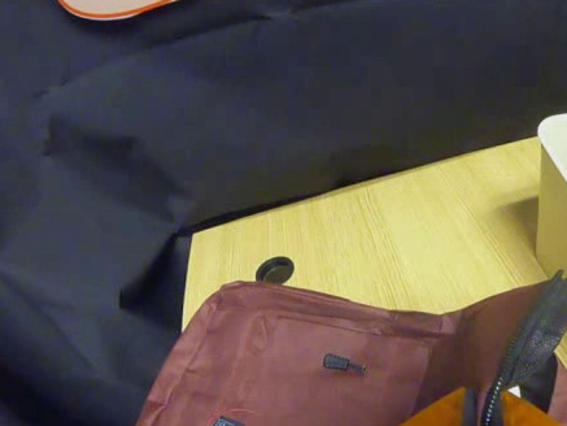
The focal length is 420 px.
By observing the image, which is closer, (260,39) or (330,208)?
(260,39)

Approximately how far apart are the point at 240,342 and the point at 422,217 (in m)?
0.32

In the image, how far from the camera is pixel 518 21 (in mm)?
403

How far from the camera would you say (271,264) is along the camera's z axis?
1.935ft

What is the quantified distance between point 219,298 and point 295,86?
0.935 feet

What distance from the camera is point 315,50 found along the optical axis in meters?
0.45

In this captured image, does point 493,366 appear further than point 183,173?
No

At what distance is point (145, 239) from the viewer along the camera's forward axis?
2.095ft

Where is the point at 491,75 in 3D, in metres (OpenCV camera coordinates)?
(0.258, -0.214, 0.475)

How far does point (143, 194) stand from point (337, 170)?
0.987 ft

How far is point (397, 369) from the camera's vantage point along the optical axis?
315 mm

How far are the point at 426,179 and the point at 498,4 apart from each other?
31.2 cm

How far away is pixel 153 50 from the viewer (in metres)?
0.45

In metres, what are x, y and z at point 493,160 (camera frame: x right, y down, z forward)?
(0.319, -0.097, 0.576)

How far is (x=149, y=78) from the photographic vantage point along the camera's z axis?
0.47 metres

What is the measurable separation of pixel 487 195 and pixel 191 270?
18.38 inches

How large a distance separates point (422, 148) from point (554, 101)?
8.82 inches

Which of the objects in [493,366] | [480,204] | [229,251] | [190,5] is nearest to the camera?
[493,366]

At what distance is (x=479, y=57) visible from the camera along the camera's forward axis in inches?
17.78

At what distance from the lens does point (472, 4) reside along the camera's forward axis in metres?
0.39

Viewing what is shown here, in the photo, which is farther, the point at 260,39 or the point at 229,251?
the point at 229,251

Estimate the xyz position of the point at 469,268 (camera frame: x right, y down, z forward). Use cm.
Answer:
(21.9, 7.6, 45.5)

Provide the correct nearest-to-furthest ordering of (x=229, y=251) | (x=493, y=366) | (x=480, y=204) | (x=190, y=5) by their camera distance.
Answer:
(x=493, y=366) < (x=190, y=5) < (x=480, y=204) < (x=229, y=251)
